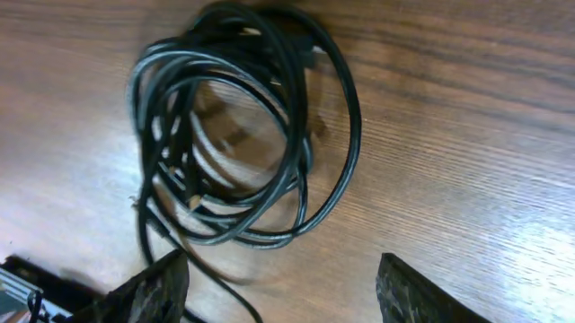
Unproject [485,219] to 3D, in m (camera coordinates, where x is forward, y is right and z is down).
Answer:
(0.160, 0.111, 0.032)

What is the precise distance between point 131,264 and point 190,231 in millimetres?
132

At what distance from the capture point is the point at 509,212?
0.154 metres

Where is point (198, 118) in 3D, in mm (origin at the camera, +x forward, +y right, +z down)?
(204, -61, -29)

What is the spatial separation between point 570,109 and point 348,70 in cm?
10.0

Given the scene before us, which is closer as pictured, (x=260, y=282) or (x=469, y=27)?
(x=469, y=27)

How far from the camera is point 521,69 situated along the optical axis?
0.129 metres

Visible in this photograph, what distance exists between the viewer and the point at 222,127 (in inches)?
7.84

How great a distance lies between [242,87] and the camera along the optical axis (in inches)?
6.62

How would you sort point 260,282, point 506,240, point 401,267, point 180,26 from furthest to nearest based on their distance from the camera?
point 260,282
point 180,26
point 506,240
point 401,267

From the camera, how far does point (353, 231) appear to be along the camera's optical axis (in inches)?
7.64

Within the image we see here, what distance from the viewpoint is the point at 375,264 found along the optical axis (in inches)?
7.79

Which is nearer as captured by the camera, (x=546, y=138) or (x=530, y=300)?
(x=546, y=138)

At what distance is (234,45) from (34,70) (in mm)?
208

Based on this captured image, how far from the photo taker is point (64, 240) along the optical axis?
0.344 metres

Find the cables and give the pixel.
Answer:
[235,135]

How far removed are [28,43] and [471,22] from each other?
314 millimetres

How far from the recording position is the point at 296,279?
0.757ft
